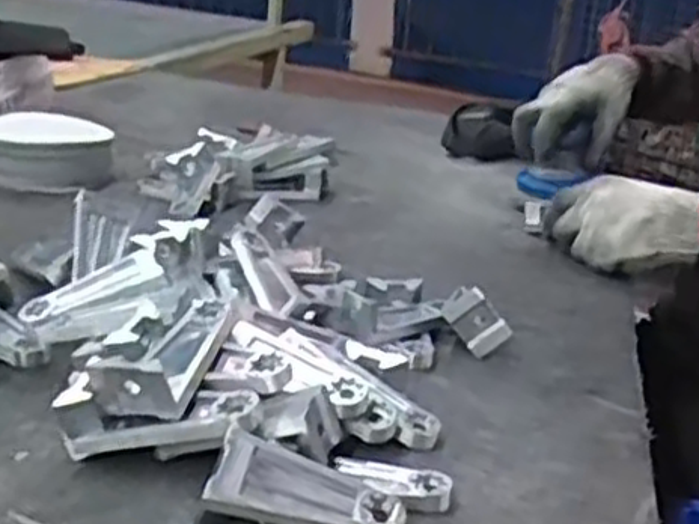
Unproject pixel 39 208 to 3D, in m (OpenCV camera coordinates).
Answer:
(-0.270, -0.047, 0.904)

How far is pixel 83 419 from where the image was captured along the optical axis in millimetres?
512

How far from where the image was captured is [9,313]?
2.281ft

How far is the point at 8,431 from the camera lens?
0.553m

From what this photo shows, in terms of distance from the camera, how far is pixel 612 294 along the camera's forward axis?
34.05 inches

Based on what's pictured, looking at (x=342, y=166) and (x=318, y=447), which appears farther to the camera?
(x=342, y=166)

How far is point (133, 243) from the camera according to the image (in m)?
0.735

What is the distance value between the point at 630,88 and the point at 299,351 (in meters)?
0.704

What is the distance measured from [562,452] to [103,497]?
254 mm

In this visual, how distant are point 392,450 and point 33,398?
209 millimetres

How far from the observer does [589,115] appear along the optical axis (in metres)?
1.046

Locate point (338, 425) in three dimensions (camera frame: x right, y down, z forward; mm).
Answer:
(-6, 89, 533)

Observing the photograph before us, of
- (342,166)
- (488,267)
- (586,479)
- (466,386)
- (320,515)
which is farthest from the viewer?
(342,166)

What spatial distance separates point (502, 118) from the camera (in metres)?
1.290

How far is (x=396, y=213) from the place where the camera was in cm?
103.4

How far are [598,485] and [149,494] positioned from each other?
24.0cm

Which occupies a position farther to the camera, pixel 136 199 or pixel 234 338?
pixel 136 199

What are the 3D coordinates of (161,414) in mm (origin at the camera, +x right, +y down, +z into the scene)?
(-93, 77, 506)

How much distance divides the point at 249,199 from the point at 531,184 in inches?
12.82

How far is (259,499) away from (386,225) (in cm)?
55.0

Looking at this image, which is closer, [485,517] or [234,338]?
[485,517]

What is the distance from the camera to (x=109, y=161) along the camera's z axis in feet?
3.362

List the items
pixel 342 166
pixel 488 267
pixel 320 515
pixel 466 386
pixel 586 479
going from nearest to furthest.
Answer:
pixel 320 515, pixel 586 479, pixel 466 386, pixel 488 267, pixel 342 166
